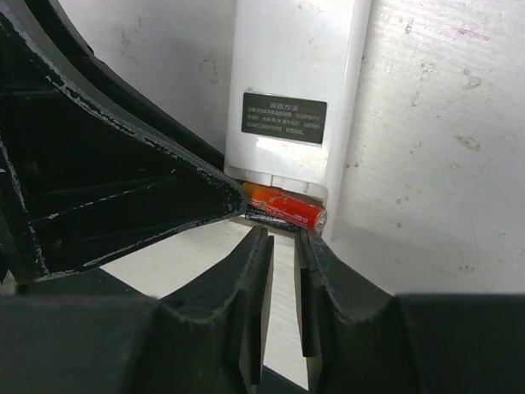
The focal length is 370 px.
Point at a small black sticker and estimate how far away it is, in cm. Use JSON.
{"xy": [283, 117], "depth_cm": 15.5}
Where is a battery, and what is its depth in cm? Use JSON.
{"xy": [271, 199], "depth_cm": 16.2}
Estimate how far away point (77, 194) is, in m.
0.13
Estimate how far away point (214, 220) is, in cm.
16.1
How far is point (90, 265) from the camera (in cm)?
13.4
